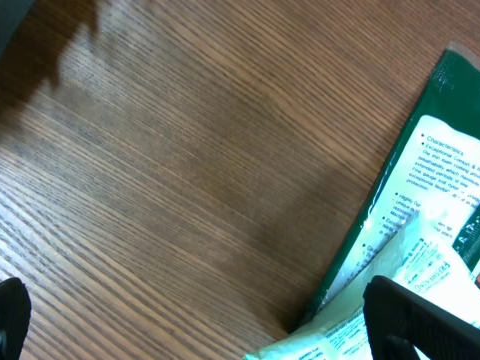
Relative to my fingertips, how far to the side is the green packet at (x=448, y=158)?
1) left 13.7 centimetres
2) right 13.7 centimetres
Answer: 2) right 13.7 centimetres
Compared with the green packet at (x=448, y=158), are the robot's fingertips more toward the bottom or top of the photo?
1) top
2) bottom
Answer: 2) bottom
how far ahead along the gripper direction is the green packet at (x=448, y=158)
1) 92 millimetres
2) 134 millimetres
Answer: 1) 92 millimetres
